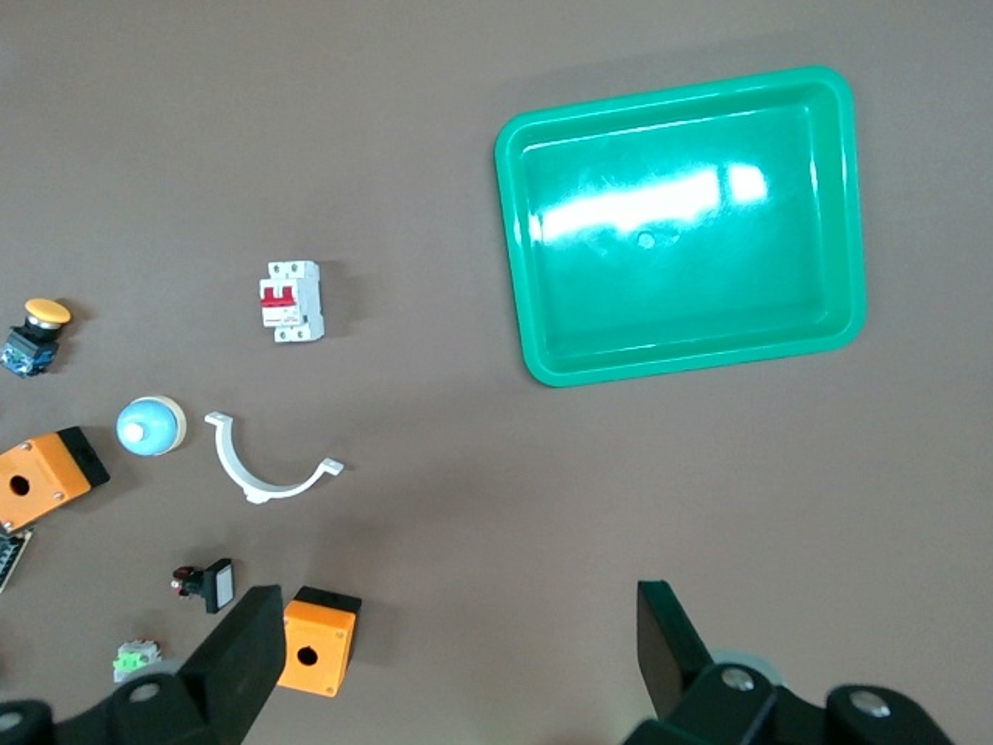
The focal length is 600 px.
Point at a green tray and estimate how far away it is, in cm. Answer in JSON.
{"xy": [685, 221], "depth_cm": 59.4}
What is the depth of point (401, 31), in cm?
58.2
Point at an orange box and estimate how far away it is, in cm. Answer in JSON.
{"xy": [318, 616], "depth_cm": 61.8}
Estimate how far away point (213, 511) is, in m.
0.66
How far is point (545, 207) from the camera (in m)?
0.60
